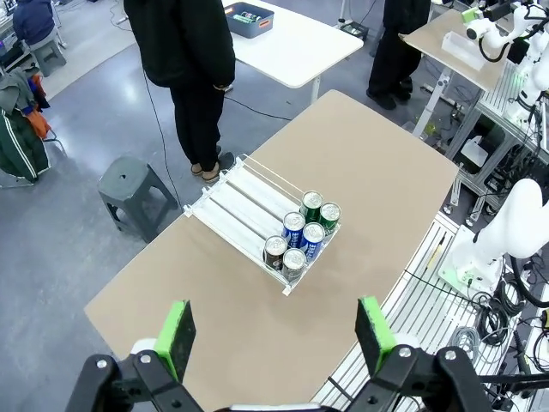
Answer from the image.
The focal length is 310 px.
Distance of the grey stool @ <129, 184> from the lens in centimetres? Round it. Answer in a sentence.
Answer: In this image, the depth of the grey stool @ <129, 184> is roughly 147 cm.
Distance of the dispenser @ <241, 207> from the lens in centimetres? Round it. Answer in a sentence.
Answer: In this image, the depth of the dispenser @ <241, 207> is roughly 89 cm.
Distance of the cans @ <305, 243> from the lens in centimetres? Round it. Answer in a sentence.
Answer: In this image, the depth of the cans @ <305, 243> is roughly 71 cm.
Distance of the surface at <324, 54> from the lens in centimetres? Round it. Answer in a sentence.
Answer: In this image, the depth of the surface at <324, 54> is roughly 132 cm.
